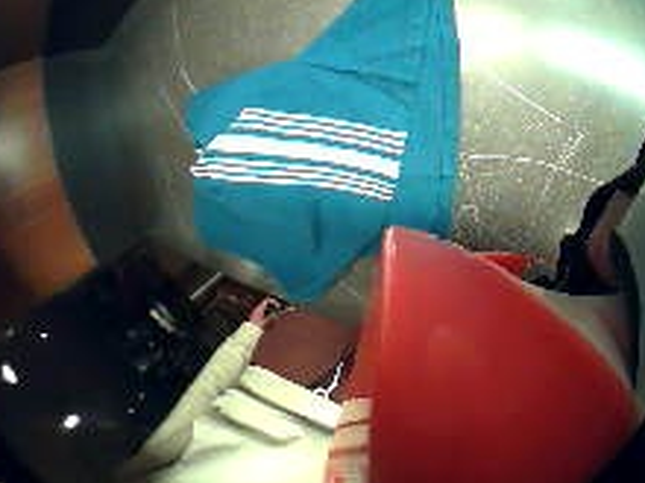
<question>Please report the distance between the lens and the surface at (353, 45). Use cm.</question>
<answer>15.2 centimetres</answer>
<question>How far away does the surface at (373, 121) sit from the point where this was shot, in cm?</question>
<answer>18.5 centimetres</answer>
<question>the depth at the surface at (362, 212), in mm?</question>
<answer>224 millimetres</answer>
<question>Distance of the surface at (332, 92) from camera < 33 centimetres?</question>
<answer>yes</answer>
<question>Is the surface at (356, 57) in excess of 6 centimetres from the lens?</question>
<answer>yes</answer>
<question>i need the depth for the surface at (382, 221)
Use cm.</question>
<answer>22.1 centimetres</answer>
